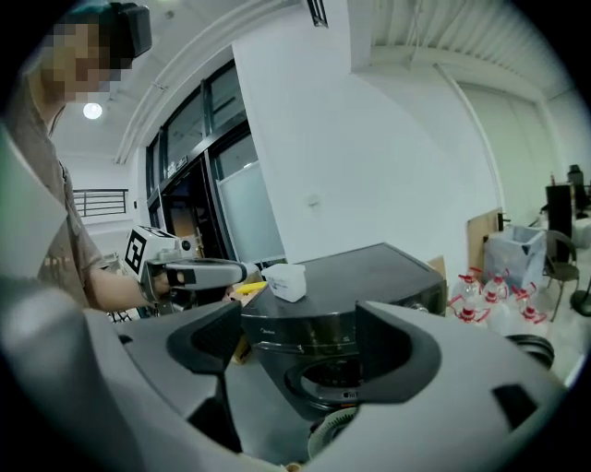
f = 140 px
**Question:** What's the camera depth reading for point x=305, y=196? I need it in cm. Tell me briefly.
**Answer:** It's about 115.8cm away.

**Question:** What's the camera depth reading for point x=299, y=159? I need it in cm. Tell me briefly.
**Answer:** It's about 111.9cm away.

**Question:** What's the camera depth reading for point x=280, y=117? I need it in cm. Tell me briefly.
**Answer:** It's about 110.0cm away.

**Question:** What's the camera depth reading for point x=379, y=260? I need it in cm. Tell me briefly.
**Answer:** It's about 48.8cm away.

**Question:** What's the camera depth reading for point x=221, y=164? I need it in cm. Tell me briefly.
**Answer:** It's about 185.7cm away.

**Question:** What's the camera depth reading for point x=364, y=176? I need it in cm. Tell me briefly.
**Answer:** It's about 98.0cm away.

